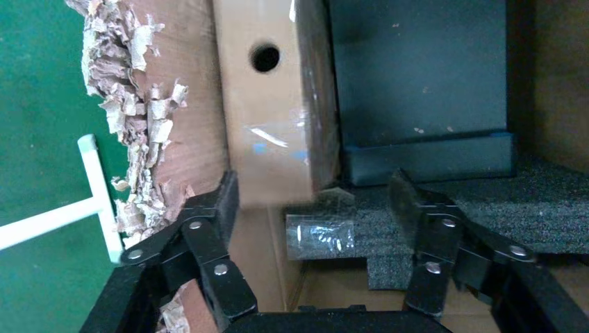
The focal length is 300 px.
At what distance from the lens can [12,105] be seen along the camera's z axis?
1.221 ft

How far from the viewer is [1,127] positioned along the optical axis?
0.38m

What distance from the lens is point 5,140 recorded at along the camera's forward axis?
0.39m
